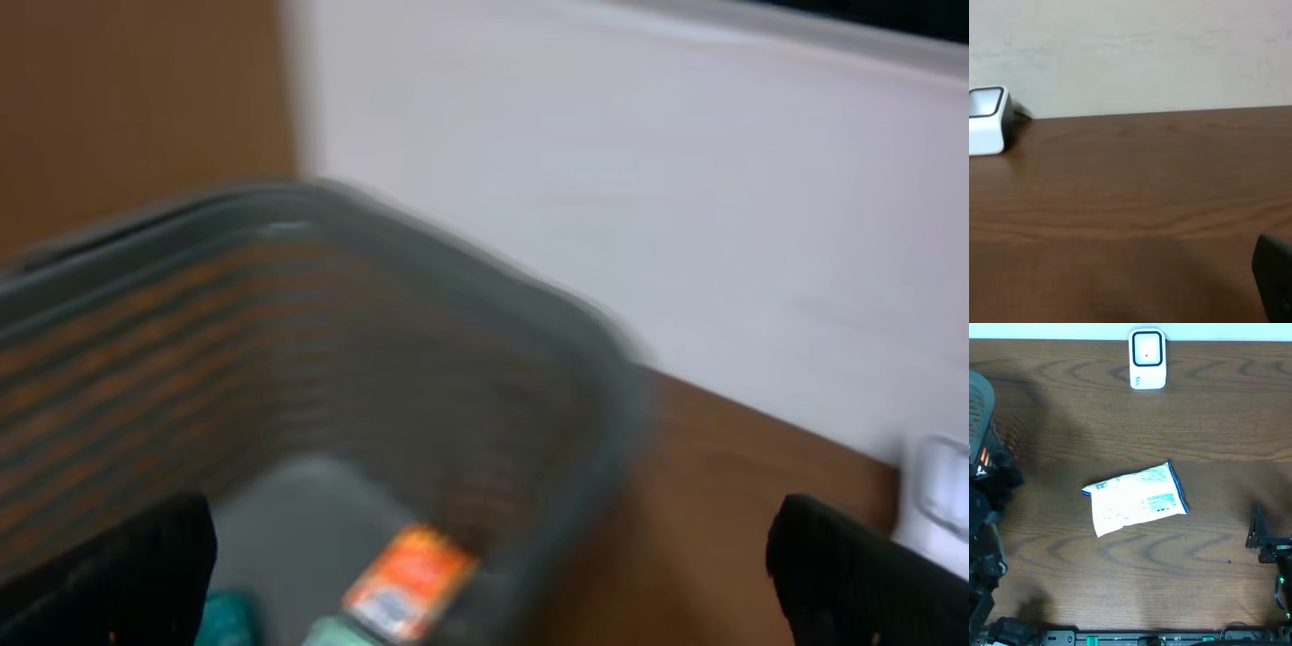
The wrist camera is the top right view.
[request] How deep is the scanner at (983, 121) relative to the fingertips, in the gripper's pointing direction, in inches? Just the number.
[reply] 14.7
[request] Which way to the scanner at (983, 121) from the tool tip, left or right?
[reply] left
